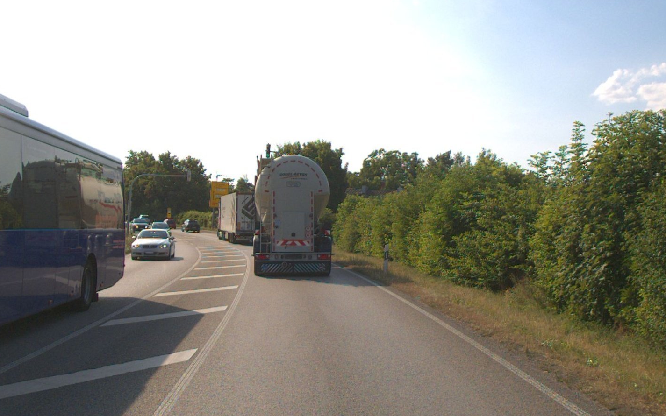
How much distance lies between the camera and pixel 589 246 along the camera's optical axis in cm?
1285

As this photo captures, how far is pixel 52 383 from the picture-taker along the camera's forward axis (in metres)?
7.41

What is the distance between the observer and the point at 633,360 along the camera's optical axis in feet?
30.6

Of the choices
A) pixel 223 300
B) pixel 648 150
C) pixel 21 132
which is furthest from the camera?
pixel 223 300

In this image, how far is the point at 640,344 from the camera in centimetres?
1070

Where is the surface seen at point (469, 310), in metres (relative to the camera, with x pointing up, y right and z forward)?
(-1.81, 2.51, 13.86)

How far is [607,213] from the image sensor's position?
493 inches

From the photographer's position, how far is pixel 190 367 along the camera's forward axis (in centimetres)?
828

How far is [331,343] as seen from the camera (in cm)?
1012

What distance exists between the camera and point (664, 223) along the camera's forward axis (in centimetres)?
975

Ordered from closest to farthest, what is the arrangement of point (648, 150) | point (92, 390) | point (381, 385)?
point (92, 390)
point (381, 385)
point (648, 150)

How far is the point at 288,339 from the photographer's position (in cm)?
1049

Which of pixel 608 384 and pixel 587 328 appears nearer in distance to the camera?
pixel 608 384

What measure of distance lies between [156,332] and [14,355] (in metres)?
2.45

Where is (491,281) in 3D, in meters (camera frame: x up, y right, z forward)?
(-1.85, 4.18, 19.87)

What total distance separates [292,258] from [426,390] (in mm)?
16749

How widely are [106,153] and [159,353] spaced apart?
23.8ft

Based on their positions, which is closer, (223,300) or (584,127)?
(584,127)

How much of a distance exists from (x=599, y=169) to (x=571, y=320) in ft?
8.40

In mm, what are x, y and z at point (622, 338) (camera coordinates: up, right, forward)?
(-1921, 4462, 11554)

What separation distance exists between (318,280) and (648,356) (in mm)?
13442

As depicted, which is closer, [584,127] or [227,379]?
[227,379]

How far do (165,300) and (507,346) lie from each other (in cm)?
852
